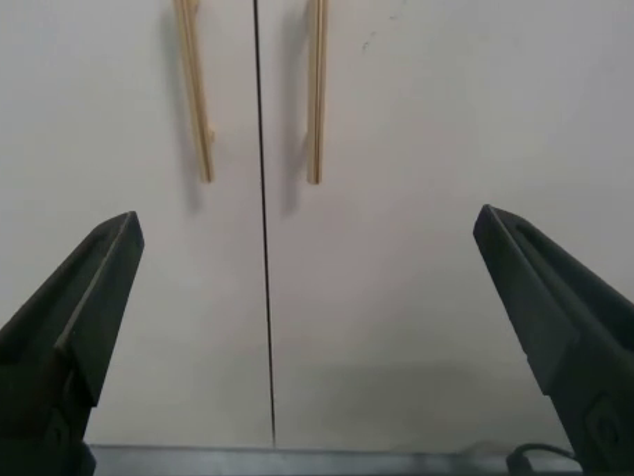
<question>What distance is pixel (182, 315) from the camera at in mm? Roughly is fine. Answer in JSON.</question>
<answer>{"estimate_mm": 446}</answer>
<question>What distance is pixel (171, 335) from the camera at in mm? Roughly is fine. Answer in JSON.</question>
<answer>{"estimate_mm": 464}</answer>
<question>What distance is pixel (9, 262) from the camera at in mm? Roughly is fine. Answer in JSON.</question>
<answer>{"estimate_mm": 389}</answer>
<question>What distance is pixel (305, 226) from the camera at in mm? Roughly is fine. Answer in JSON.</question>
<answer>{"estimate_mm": 384}</answer>
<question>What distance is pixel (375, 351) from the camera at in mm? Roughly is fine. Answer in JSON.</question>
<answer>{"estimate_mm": 500}</answer>
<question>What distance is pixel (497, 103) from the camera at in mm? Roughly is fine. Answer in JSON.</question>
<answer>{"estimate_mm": 326}</answer>
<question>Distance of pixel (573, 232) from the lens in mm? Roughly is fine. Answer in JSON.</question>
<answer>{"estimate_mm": 404}</answer>
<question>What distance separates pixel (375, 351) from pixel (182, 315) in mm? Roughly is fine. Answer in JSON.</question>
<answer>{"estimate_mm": 211}</answer>
